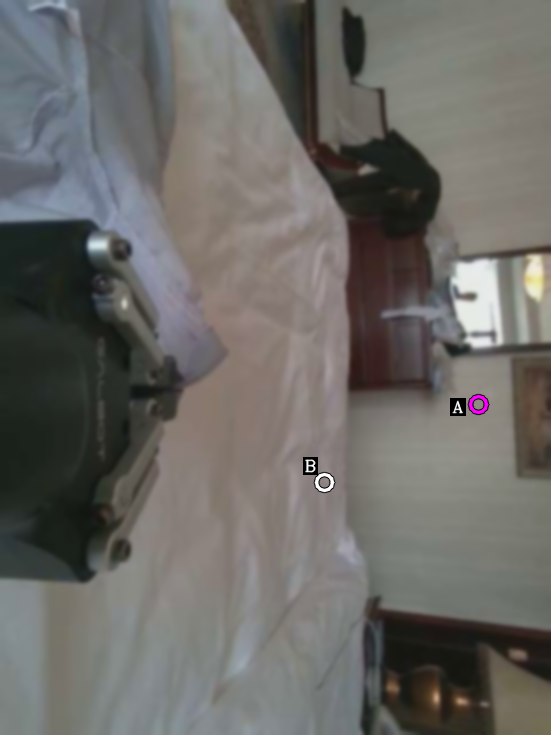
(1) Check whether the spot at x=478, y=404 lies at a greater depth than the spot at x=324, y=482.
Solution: Yes
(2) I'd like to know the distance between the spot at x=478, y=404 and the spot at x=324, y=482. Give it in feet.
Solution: Roughly 7.7ft.
